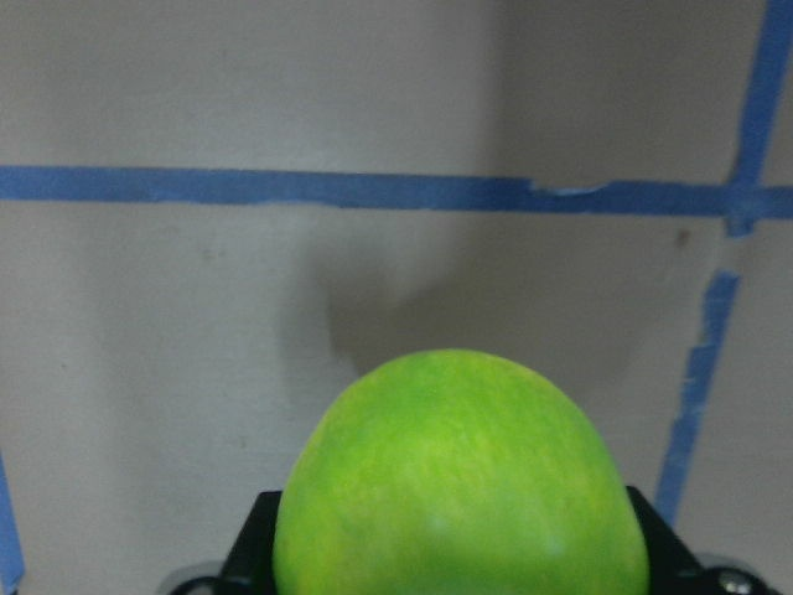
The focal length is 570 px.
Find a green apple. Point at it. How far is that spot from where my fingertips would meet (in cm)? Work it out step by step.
Where the fingertips would meet: at (444, 505), depth ≈ 16.0 cm
Green apple: at (452, 476), depth ≈ 12.1 cm
Ahead = object depth − fingertip depth = 12.1 − 16.0 = -3.9 cm
Right of the fingertips ≈ -0.1 cm
Down from the fingertips ≈ -2.0 cm
Distance = √(ahead² + right² + down²) = √((-3.9)² + (-0.1)² + (-2.0)²) = 4.4 cm
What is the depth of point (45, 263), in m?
0.177
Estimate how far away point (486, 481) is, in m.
0.121
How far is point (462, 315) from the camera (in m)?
0.184
